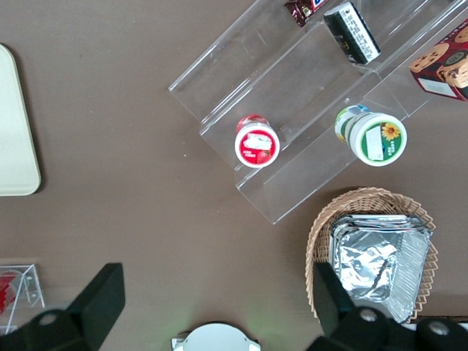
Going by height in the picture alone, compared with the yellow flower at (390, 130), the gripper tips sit lower.
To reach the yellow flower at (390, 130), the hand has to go right.
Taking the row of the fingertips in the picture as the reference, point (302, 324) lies below it.
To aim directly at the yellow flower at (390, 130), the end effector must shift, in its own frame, up.
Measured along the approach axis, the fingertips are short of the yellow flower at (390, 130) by 0.185 m.
